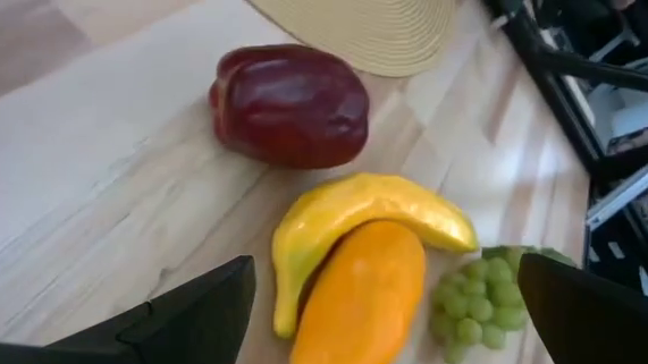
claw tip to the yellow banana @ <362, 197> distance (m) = 0.112
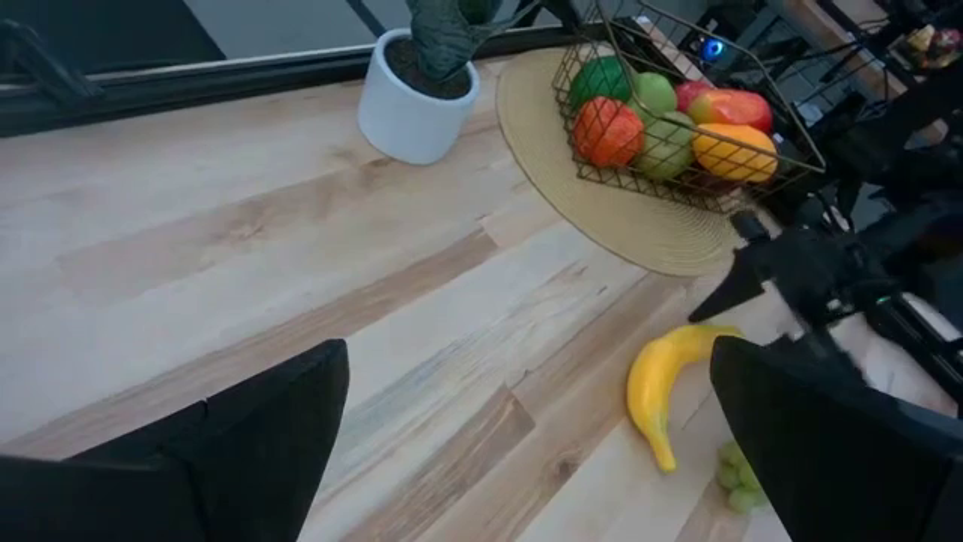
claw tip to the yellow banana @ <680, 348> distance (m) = 0.359
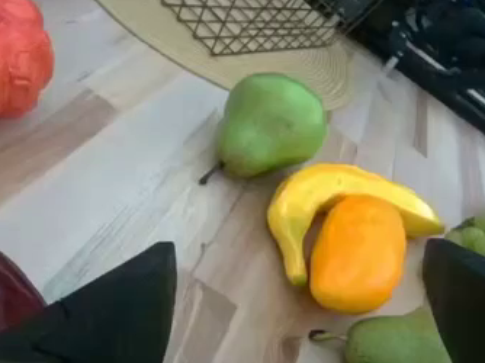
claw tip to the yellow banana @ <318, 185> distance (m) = 0.227
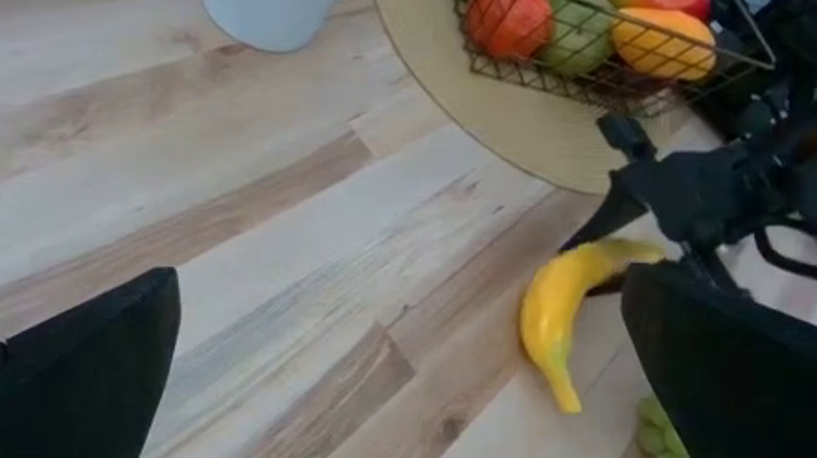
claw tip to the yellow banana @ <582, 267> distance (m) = 0.341
